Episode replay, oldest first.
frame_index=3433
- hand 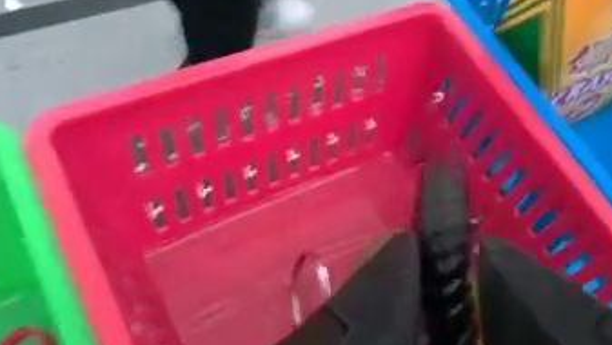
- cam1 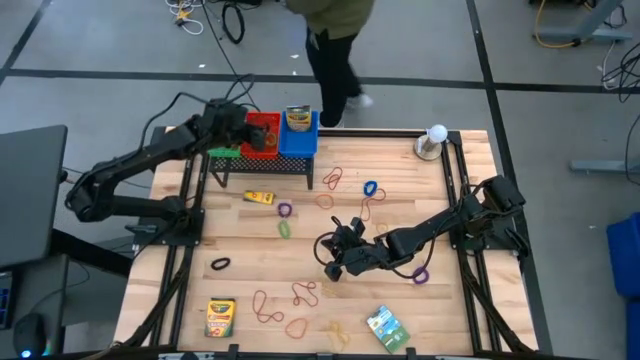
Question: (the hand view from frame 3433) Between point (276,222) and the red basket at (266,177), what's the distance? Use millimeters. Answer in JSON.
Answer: {"answer_mm": 15}

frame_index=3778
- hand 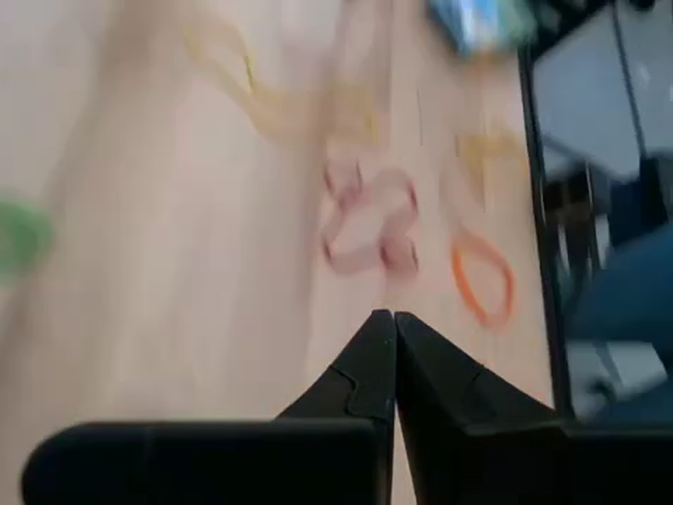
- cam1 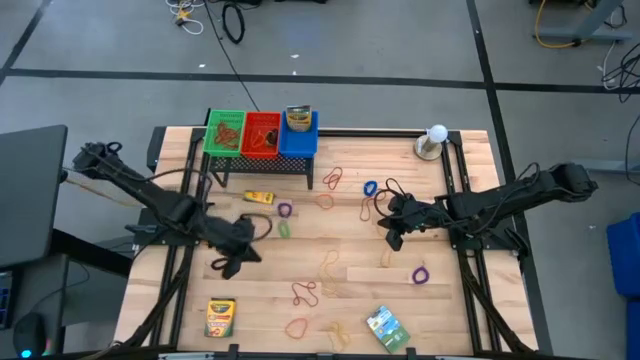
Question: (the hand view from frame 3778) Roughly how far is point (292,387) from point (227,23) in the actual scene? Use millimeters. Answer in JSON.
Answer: {"answer_mm": 237}

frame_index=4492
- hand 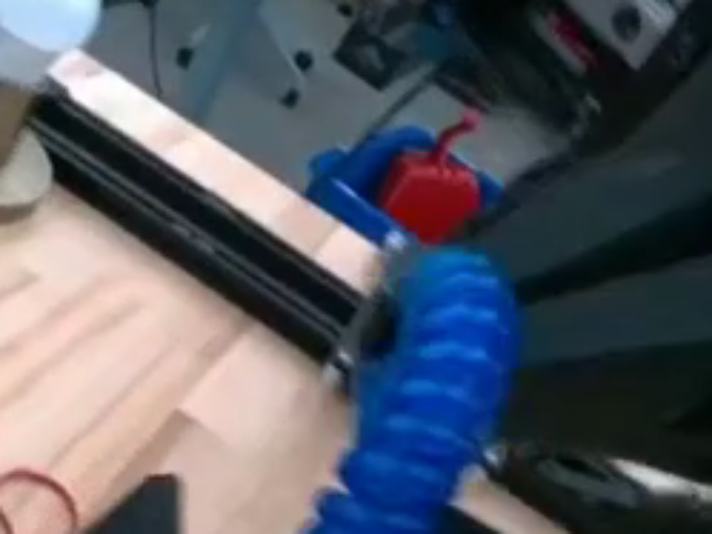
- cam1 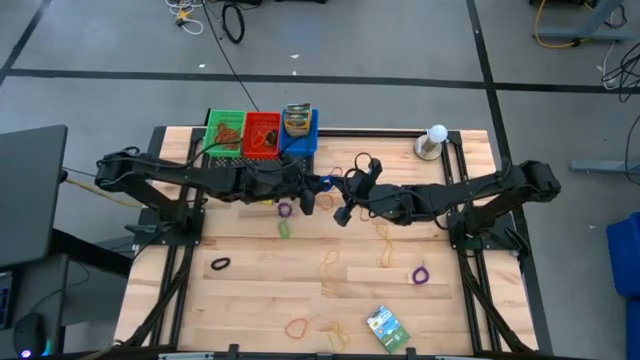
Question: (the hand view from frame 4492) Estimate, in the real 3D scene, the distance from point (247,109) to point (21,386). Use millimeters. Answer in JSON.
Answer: {"answer_mm": 2393}

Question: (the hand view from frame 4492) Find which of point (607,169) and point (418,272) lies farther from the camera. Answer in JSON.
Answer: {"answer": "point (607,169)"}

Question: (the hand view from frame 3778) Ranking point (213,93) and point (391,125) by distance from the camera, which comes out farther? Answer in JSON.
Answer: {"answer": "point (391,125)"}

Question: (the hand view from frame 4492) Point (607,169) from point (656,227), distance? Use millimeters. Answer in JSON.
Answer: {"answer_mm": 9}

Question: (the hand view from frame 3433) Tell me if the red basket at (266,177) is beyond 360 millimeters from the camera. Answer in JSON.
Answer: {"answer": false}

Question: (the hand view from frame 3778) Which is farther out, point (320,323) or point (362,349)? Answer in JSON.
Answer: {"answer": "point (320,323)"}

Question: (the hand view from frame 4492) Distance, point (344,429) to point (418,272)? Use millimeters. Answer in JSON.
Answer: {"answer_mm": 461}

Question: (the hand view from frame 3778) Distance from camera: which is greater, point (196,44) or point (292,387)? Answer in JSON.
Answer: {"answer": "point (196,44)"}

